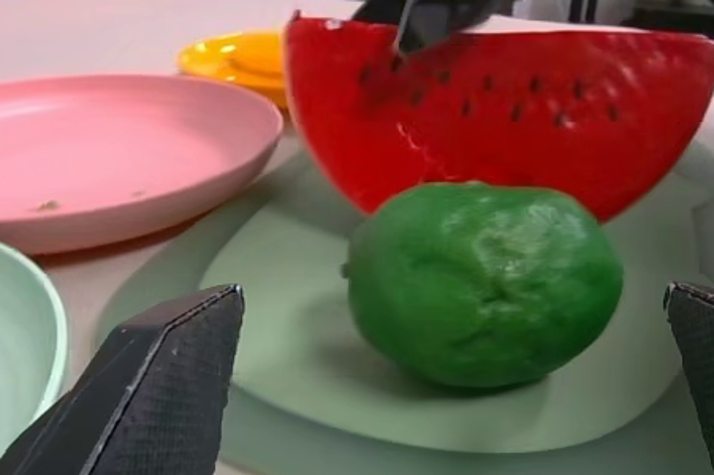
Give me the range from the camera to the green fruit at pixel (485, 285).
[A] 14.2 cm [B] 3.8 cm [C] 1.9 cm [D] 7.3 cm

[A]

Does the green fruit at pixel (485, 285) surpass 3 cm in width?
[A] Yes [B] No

[A]

